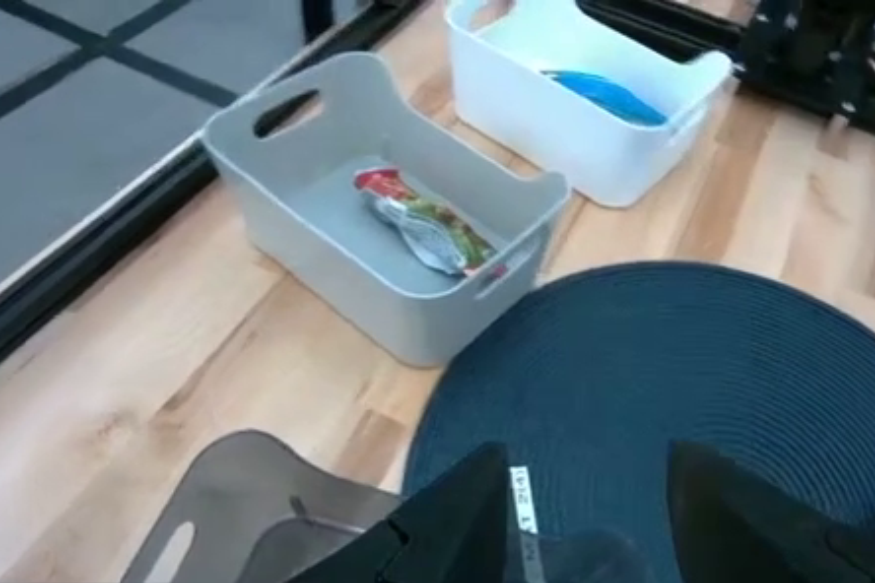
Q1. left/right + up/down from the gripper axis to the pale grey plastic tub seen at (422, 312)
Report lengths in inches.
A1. left 2.8 in and down 1.4 in

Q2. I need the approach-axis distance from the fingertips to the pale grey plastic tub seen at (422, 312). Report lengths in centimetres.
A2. 22.5 cm

